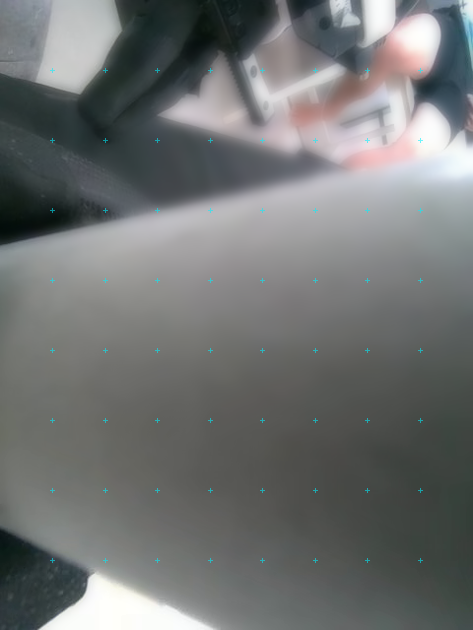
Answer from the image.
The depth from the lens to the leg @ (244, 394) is 4.7 cm.
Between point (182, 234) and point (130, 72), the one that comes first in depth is point (182, 234).
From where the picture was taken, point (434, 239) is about 4.5 cm away.
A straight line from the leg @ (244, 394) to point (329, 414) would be 1.0 cm long.
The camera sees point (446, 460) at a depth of 4.0 cm.
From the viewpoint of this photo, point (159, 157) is 22.2 cm away.
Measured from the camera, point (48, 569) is 6.3 cm away.
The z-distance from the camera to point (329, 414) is 4.4 cm.
